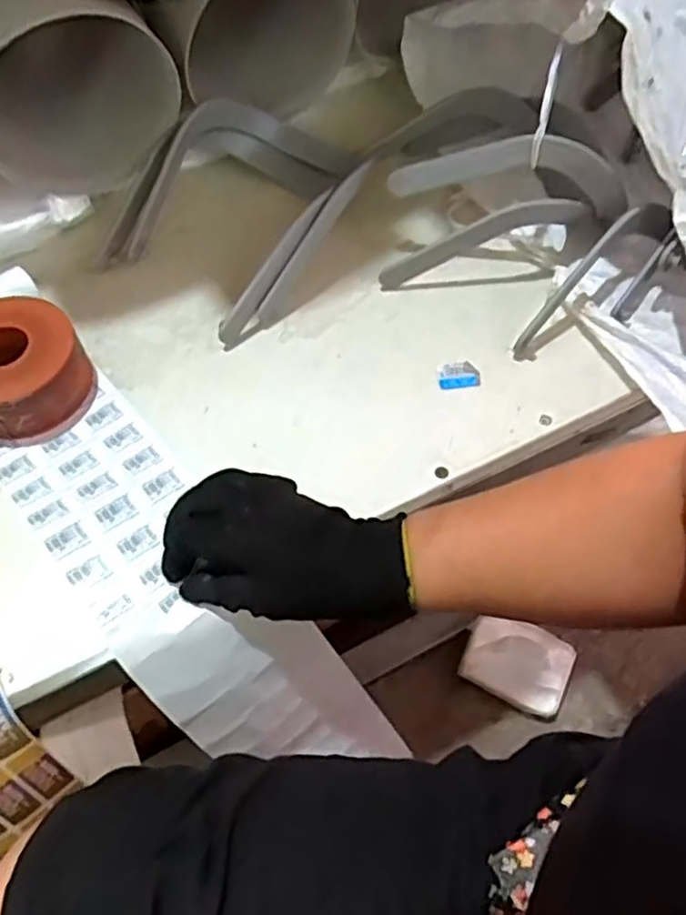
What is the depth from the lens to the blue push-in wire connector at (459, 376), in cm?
54.9
